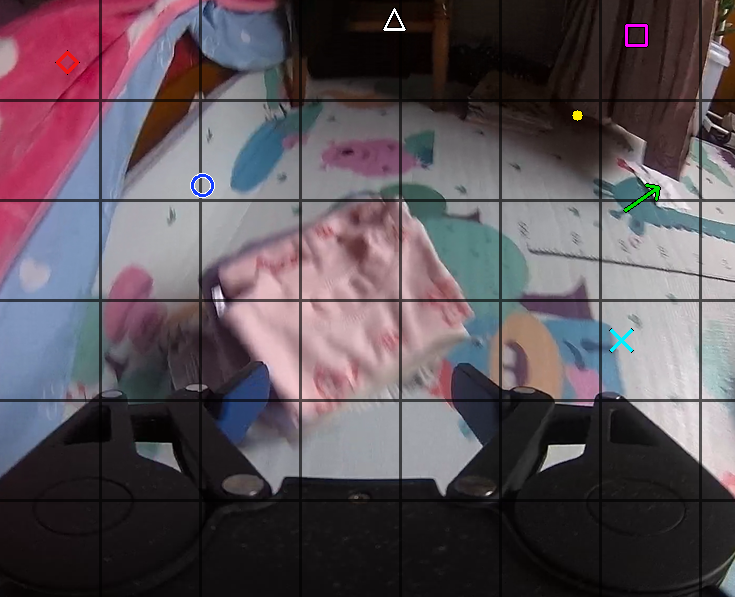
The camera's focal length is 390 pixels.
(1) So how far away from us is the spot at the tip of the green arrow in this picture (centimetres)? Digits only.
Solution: 69.2
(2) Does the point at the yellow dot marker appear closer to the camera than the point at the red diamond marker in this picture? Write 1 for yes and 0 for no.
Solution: 0
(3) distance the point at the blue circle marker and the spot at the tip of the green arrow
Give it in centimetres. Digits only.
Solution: 95.9
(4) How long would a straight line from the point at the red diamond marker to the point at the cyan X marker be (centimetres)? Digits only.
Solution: 74.9
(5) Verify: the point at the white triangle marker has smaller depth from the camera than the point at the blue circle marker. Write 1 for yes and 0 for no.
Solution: 0
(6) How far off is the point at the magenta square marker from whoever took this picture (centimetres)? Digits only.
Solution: 53.2
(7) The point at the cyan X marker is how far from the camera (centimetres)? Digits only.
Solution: 47.2
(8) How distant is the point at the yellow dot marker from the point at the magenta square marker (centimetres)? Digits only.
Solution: 35.3
